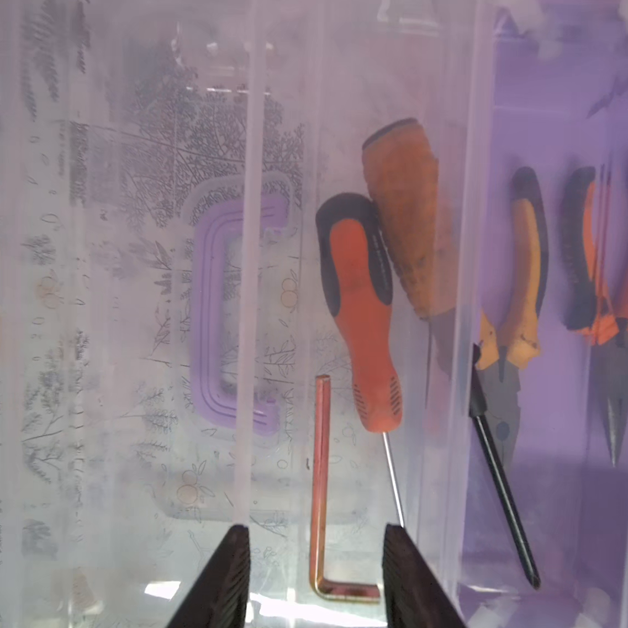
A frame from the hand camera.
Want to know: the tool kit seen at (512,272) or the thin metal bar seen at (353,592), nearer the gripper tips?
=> thin metal bar
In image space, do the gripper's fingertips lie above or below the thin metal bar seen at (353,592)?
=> above
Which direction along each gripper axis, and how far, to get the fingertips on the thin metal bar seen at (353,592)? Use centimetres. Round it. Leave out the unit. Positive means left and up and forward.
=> [-1, -4, 1]
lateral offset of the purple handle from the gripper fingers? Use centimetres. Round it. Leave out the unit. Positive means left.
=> 6
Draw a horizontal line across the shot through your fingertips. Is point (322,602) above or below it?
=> below
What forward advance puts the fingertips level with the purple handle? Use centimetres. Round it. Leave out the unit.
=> 17
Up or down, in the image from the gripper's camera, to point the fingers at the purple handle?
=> up
